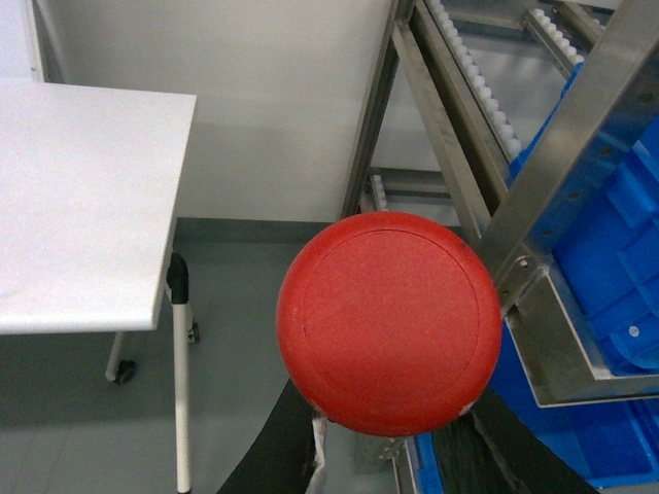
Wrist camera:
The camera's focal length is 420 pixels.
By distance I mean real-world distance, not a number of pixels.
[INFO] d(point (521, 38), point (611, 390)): 100.8 centimetres
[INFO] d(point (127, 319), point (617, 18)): 51.9 centimetres
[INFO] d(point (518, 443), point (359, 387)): 2.6 centimetres
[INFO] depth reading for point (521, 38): 110.9 centimetres
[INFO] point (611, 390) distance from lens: 43.8 centimetres
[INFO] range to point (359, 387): 6.4 centimetres
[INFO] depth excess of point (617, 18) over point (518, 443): 26.5 centimetres
